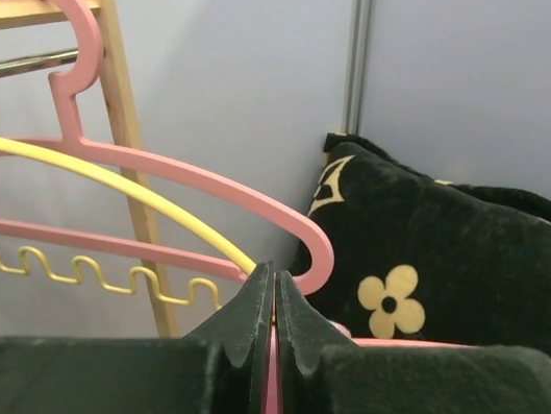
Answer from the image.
the spot at (428, 267) depth from viewpoint: 56 centimeters
spatial distance the spot at (335, 248) to the spot at (74, 73): 47 centimeters
closer to viewer the spot at (434, 183) vs the spot at (68, 287): The spot at (68, 287)
the spot at (335, 248) z-depth: 66 centimeters
depth reading for the spot at (446, 121): 72 centimeters
the spot at (45, 233) z distance from camera: 39 centimeters
the spot at (74, 73) distance from lens: 29 centimeters
d(the spot at (434, 183), the spot at (446, 121)): 13 centimeters
